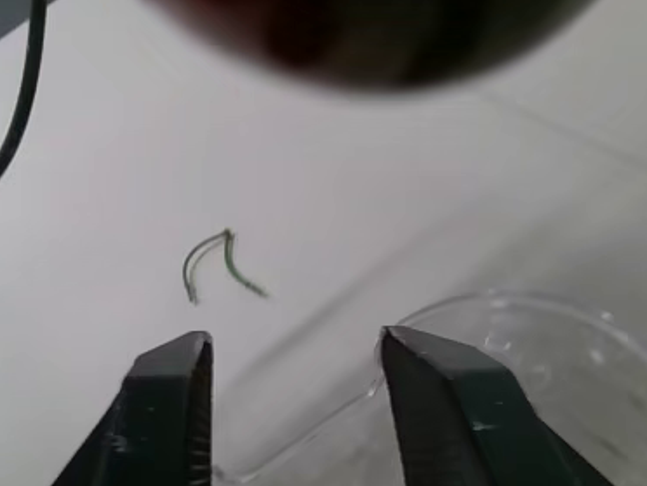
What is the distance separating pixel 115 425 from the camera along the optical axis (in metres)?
0.068

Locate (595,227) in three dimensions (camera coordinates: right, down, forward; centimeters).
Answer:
(9.7, -0.5, 26.0)

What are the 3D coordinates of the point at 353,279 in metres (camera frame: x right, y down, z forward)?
(0.012, 0.015, 0.279)

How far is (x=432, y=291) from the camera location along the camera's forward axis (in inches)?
10.33

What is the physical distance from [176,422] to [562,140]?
25.9 centimetres

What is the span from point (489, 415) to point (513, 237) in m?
0.206

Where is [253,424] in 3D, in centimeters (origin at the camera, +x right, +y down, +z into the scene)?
(-2.6, 6.6, 24.5)

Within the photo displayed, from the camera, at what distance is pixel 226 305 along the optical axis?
11.43 inches

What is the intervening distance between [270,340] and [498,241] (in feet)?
0.312

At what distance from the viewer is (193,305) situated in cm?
29.6

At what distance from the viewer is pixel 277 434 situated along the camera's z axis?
238 millimetres

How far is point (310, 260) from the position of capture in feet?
0.960

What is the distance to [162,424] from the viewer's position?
0.221ft

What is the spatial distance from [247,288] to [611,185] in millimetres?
146

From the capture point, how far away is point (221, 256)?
1.022ft

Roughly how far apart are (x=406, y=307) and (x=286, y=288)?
53 millimetres

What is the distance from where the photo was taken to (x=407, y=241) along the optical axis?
0.927 feet
